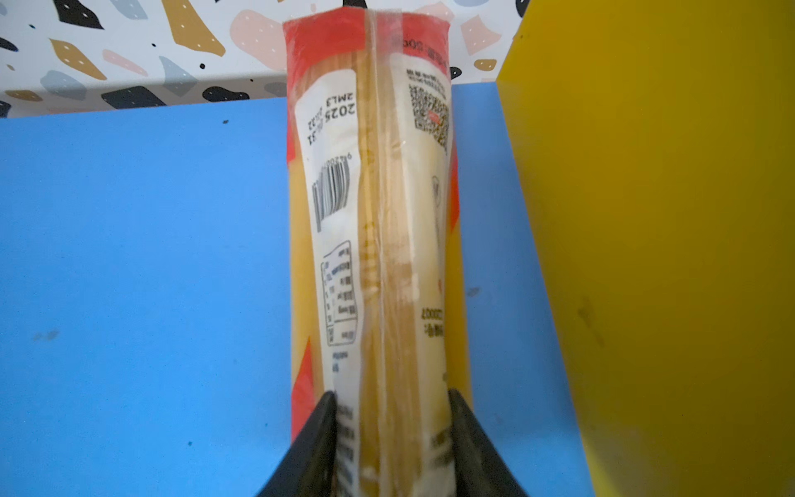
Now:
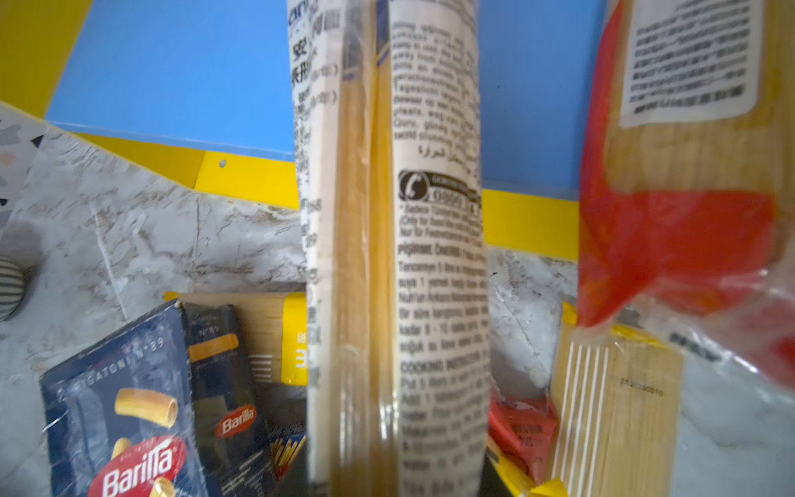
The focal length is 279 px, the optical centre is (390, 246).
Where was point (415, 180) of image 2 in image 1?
moved
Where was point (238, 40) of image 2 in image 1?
out of view
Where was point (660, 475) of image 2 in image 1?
out of view
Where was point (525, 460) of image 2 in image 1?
out of view
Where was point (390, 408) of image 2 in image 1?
moved
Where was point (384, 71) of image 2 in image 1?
moved
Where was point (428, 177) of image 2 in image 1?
moved
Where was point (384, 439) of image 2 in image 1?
moved
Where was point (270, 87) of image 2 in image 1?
out of view
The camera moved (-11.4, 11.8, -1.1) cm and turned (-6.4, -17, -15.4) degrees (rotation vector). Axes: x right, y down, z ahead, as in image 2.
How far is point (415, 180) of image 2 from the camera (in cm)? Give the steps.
In image 1: it moved, so can't triangulate
Depth by eye ≈ 6.5 cm
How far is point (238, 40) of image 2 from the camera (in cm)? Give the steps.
In image 1: out of view, so can't triangulate
Depth by eye ≈ 18.9 cm
